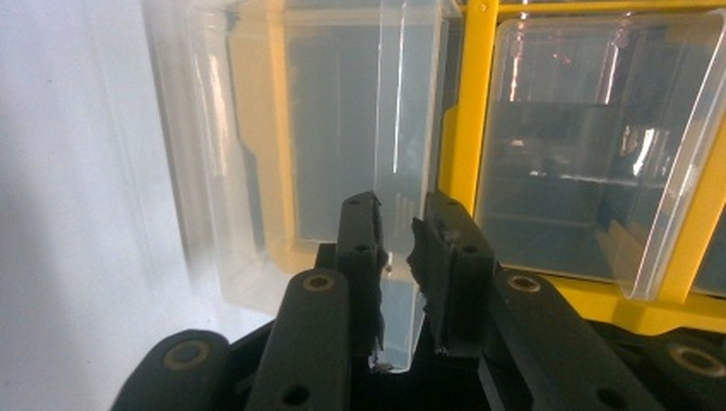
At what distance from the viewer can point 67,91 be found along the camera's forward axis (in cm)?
11.0

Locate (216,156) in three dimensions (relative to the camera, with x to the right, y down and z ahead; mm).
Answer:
(-69, -23, 177)

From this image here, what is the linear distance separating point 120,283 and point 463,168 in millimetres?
147

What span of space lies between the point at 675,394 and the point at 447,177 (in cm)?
12.7

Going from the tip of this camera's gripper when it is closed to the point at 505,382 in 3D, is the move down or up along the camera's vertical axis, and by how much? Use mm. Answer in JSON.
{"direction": "down", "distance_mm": 26}

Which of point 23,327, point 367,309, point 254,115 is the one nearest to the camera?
point 367,309

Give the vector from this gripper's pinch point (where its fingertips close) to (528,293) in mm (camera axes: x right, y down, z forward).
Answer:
(22, 10, -44)

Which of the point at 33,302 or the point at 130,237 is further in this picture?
the point at 130,237

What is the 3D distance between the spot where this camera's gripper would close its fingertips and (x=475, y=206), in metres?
0.08

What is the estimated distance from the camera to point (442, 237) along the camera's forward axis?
8.4cm

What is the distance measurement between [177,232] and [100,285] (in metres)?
0.04

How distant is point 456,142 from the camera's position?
167 mm

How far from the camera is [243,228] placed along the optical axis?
0.663ft

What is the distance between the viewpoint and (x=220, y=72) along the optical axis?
0.556 ft

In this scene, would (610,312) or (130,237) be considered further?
(610,312)

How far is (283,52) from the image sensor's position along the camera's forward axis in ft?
0.52

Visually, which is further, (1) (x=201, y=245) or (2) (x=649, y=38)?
(1) (x=201, y=245)

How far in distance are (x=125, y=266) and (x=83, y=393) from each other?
4.4 cm

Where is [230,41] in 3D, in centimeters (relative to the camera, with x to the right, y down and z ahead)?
(-6.1, -7.5, 17.0)

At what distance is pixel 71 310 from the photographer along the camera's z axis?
0.393 ft

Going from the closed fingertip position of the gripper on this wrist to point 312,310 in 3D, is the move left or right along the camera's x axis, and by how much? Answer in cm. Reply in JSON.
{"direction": "left", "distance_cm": 1.7}

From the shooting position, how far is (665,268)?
0.16 m

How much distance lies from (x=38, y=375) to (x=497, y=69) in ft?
0.64

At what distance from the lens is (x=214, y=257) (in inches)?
7.38

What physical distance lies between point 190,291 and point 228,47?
11.5 cm

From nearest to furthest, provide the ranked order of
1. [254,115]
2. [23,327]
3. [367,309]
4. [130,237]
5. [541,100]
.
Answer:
[367,309] → [23,327] → [130,237] → [541,100] → [254,115]

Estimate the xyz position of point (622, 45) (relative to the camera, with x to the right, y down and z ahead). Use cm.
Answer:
(10.2, -6.3, 14.5)
